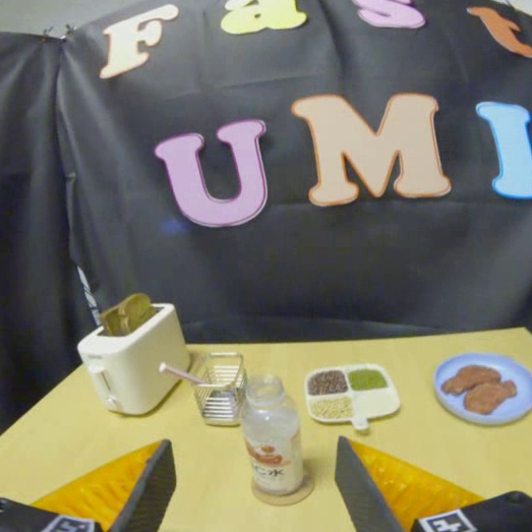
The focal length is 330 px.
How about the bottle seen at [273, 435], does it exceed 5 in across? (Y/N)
N
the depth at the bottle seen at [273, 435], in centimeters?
31.0 cm
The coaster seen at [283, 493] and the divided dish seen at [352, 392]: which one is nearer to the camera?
The coaster
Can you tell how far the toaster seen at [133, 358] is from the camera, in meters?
0.550 m
